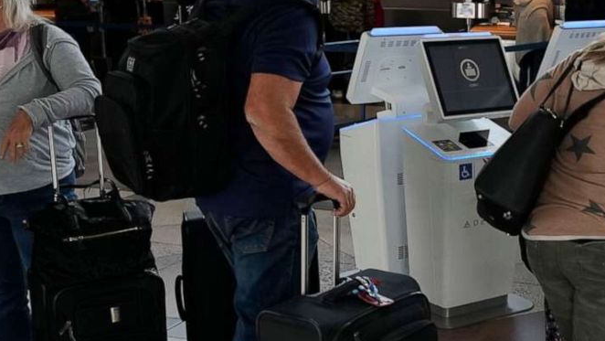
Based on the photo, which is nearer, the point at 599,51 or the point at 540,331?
the point at 599,51

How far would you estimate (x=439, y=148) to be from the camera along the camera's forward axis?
4415 millimetres

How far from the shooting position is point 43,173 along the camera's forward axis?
338 cm

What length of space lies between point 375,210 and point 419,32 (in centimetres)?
72

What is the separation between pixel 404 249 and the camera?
461 cm

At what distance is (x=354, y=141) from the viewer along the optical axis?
14.9 feet

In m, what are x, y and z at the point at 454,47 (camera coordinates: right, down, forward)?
(0.57, -0.47, 4.39)

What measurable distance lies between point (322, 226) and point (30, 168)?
3.09 metres

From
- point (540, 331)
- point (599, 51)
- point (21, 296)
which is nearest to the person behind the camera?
point (599, 51)

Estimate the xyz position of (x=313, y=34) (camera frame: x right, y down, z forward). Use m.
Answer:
(0.03, -0.35, 2.88)

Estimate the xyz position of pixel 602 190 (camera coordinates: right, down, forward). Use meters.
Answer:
(0.74, 0.05, 2.91)

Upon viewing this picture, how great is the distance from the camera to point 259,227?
301 centimetres

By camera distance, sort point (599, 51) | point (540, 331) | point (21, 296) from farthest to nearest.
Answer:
point (540, 331) → point (21, 296) → point (599, 51)

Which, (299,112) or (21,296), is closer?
(299,112)

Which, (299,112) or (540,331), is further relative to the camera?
(540,331)

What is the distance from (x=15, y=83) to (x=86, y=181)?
4928 mm

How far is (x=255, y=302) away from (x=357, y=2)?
763 centimetres

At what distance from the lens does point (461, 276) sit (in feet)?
15.0

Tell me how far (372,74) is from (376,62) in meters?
0.05

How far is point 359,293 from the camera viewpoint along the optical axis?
9.30 ft

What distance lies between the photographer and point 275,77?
278 centimetres

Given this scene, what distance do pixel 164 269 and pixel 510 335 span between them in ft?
5.76

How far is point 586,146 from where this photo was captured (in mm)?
2915
